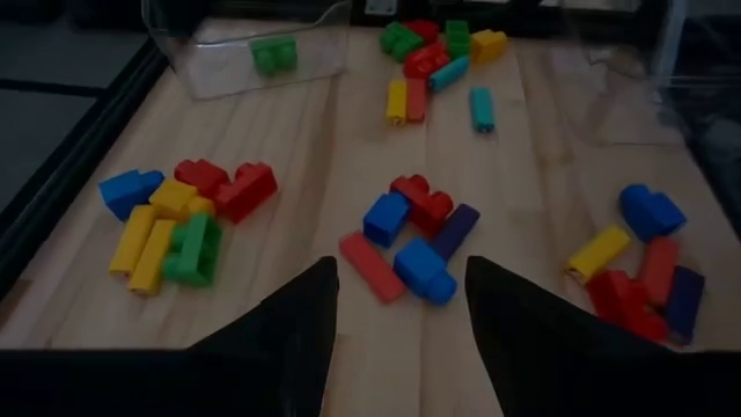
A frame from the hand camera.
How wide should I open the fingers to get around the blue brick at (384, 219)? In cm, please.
Just about 3.5 cm.
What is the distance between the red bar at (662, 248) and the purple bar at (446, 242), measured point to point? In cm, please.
I get 21.8 cm.
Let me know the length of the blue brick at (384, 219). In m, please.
My estimate is 0.055 m.
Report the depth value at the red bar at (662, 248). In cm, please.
The camera is 37.2 cm from the red bar at (662, 248).
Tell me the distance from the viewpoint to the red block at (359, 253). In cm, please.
It's roughly 36.5 cm from the lens.
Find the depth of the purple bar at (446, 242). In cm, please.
37.2 cm from the camera.
